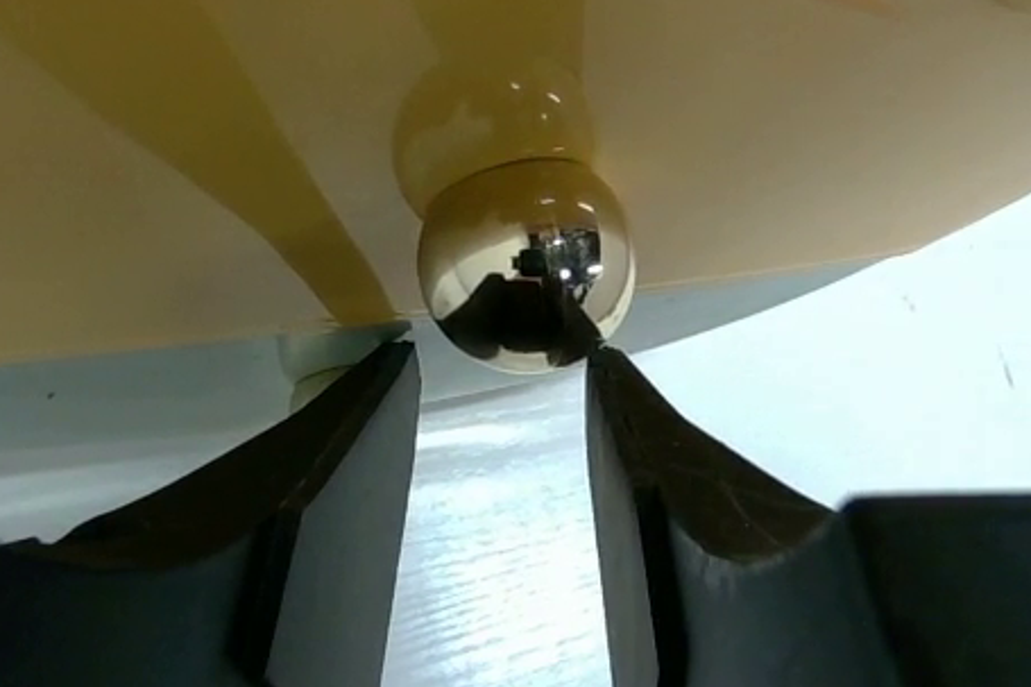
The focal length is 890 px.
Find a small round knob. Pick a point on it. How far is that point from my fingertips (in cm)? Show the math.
Where the fingertips would meet: pixel (491, 370), depth: about 14.9 cm
Small round knob: pixel (526, 257), depth: about 8.8 cm
Ahead = object depth - fingertip depth = 8.8 - 14.9 = -6.1 cm
Right of the fingertips: about 0.6 cm
Down from the fingertips: about -1.9 cm
Distance = sqrt(ahead^2 + right^2 + down^2) = sqrt((-6.1)^2 + 0.6^2 + (-1.9)^2) = 6.4 cm
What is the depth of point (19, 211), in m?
0.080
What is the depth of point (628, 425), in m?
0.106
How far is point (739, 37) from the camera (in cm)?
8.3
